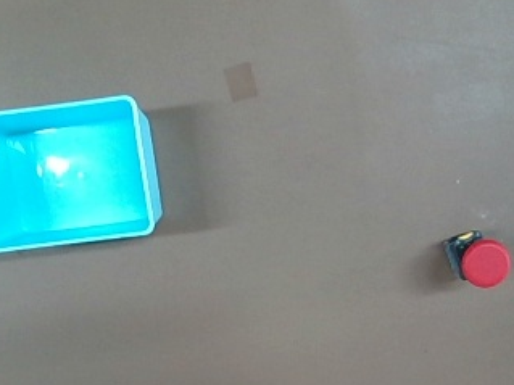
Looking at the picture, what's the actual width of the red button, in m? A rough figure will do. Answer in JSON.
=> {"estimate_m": 0.04}
